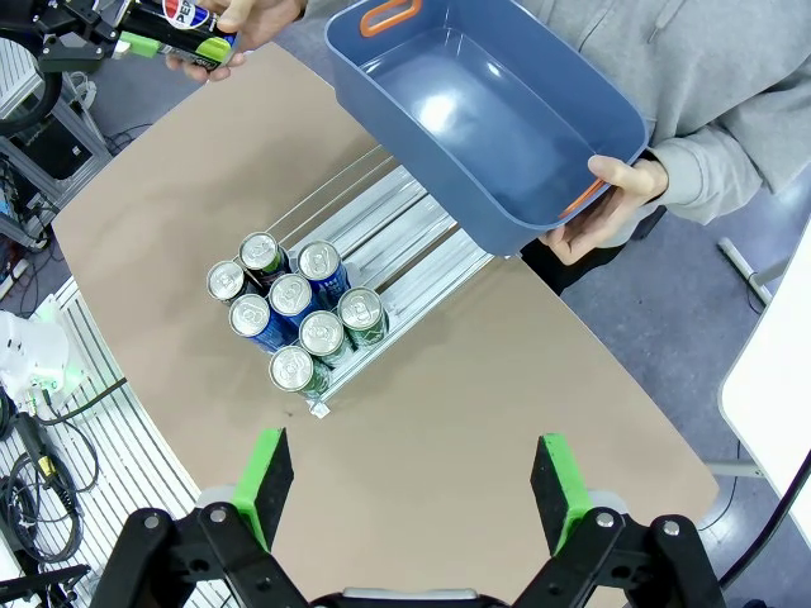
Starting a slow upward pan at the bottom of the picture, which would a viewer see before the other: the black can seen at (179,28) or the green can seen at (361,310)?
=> the green can
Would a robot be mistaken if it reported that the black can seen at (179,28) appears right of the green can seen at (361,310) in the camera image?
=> yes
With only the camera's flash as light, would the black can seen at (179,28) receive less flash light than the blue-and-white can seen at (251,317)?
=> no
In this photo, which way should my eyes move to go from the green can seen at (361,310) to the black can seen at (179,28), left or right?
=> left
